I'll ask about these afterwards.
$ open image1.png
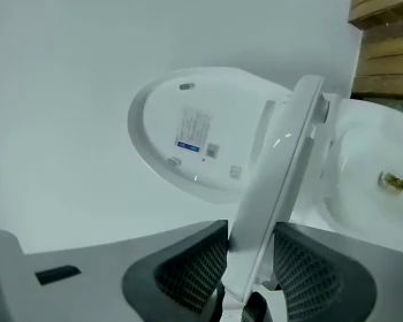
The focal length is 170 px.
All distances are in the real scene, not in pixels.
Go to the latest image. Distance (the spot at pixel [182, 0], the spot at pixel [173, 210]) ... 80.8 centimetres
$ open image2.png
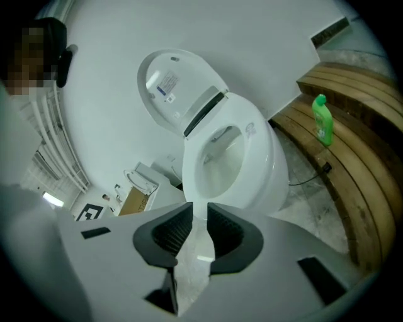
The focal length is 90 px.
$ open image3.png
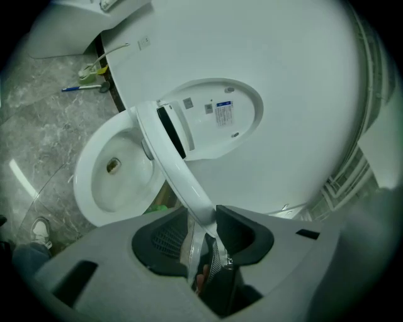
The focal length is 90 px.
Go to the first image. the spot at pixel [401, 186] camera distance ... 29.6 centimetres
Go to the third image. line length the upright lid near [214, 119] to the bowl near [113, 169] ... 62.8 centimetres
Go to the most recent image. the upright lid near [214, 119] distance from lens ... 49.3 centimetres
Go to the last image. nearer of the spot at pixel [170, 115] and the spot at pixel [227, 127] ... the spot at pixel [170, 115]
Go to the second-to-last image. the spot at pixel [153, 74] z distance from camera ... 42.7 centimetres
